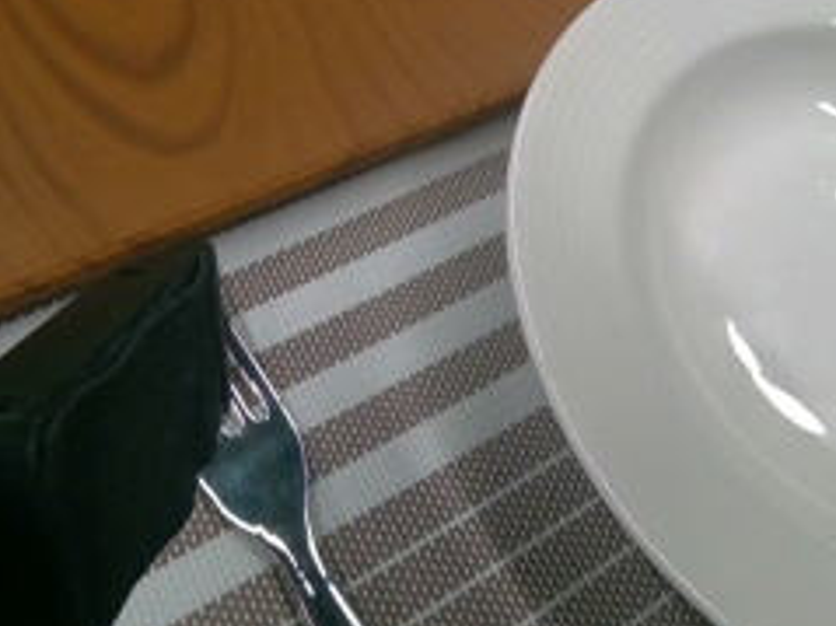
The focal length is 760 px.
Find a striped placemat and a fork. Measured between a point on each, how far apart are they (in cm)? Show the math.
Striped placemat: at (477, 550), depth: about 17.0 cm
Fork: at (253, 480), depth: about 16.8 cm
Difference in the image plane: about 5.2 cm
Depth difference = 17.0 - 16.8 = 0.2 cm
Straight-line distance = sqrt(difference in the image plane^2 + depth difference^2) = sqrt(5.2^2 + 0.2^2) = 5.2 cm
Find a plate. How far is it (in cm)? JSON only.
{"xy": [813, 99], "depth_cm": 22.8}
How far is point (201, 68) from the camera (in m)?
0.21
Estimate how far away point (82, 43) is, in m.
0.21
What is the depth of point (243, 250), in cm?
19.5
